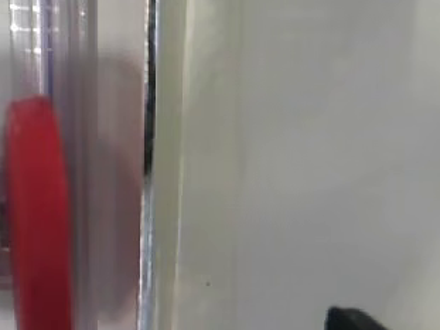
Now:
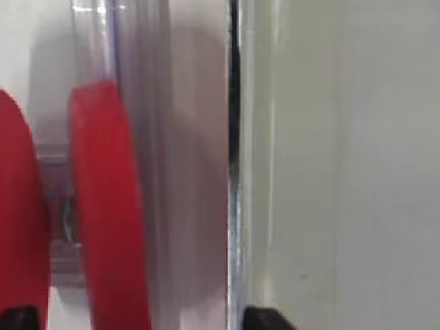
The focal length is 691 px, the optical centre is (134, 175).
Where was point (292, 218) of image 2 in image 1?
[197, 230]
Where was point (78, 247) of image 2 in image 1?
[5, 251]
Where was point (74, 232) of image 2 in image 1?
[2, 237]
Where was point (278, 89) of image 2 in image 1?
[187, 117]
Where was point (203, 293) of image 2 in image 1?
[117, 297]
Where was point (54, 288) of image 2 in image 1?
out of view
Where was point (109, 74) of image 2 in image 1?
[42, 96]
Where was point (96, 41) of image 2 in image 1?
[32, 65]
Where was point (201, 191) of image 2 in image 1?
[119, 204]
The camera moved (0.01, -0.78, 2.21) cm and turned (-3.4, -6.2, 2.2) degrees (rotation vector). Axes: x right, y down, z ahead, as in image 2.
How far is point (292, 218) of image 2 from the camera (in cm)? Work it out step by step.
In image 1: (197, 230)
Lens distortion: small
Corrected for the turn = (197, 230) rotated by (3.4, 6.2, -2.2) degrees = (274, 185)
Disparity in y = 185 - 218 = -33 px
Pixels from centre = 185 - 175 = 10 px
Depth = (focal length × move down - pixels from centre × move ahead) / disparity = (691 × (-0.78) - 10 × 2.21) / (-33) = (-538.98 - 22.1) / (-33) = -561.08 / (-33) = 17.0 cm
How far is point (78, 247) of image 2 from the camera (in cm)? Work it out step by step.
In image 1: (5, 251)
Lens distortion: small
Corrected for the turn = (5, 251) rotated by (3.4, 6.2, -2.2) degrees = (84, 212)
Disparity in y = 212 - 247 = -35 px
Pixels from centre = 212 - 175 = 37 px
Depth = (focal length × move down - pixels from centre × move ahead) / disparity = (691 × (-0.78) - 37 × 2.21) / (-35) = (-538.98 - 81.77) / (-35) = -620.75 / (-35) = 17.7 cm
